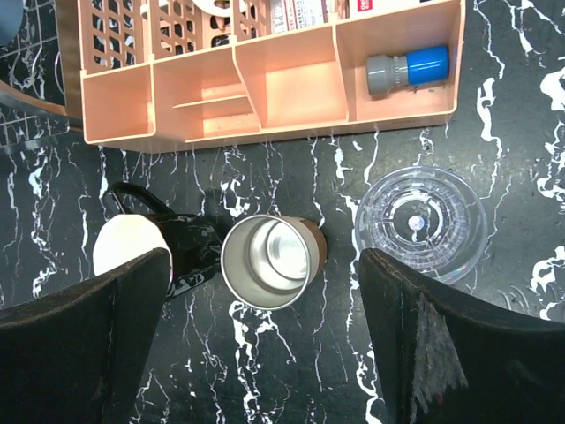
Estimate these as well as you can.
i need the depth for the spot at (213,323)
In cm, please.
Approximately 39.3 cm

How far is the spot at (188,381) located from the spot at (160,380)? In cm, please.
Approximately 4.2 cm

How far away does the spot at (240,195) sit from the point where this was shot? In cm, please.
Approximately 37.3 cm

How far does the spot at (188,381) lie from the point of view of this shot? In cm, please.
Approximately 40.9 cm

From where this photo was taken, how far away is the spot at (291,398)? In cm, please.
Approximately 36.5 cm

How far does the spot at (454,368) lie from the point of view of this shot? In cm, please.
Approximately 7.2 cm

